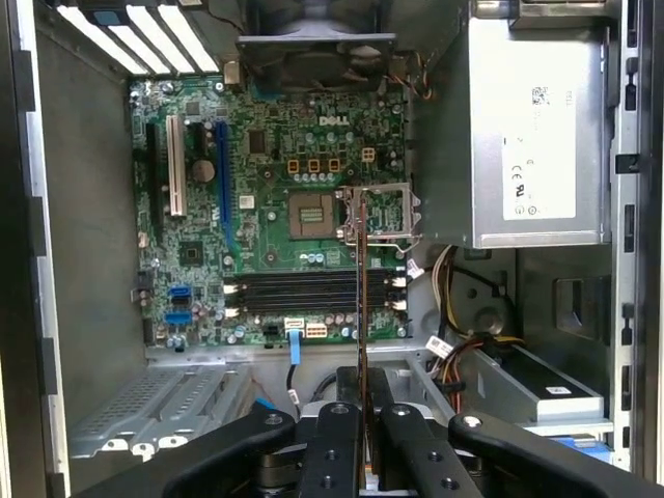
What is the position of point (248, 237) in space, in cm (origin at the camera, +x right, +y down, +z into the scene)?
(-7.7, -1.5, 37.5)

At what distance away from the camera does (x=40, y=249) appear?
0.221 m

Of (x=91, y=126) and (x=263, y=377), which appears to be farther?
(x=263, y=377)

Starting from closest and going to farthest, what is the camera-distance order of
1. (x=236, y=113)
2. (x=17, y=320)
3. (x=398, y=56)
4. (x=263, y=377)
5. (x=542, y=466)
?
(x=542, y=466) → (x=17, y=320) → (x=398, y=56) → (x=236, y=113) → (x=263, y=377)

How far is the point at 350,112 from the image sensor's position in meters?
0.370

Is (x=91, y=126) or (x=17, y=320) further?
(x=91, y=126)

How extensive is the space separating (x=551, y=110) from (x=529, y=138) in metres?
0.020

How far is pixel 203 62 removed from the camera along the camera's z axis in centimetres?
33.9

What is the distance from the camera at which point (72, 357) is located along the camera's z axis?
27.7 centimetres

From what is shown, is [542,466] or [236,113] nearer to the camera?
[542,466]

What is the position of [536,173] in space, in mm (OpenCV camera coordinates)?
(117, -46, 235)

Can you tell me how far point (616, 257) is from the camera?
0.754ft

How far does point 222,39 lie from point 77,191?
0.150m

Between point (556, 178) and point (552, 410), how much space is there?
0.137 metres

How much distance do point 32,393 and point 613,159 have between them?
13.71 inches

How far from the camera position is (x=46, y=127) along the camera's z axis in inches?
10.18

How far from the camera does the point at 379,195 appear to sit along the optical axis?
375mm

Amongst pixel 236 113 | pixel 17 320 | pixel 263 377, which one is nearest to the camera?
pixel 17 320

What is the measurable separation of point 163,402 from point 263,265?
139mm

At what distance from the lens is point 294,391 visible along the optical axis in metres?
0.374

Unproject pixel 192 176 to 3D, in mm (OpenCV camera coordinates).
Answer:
(-127, -70, 370)

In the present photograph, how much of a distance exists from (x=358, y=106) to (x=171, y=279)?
233 mm

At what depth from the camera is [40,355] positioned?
225 mm
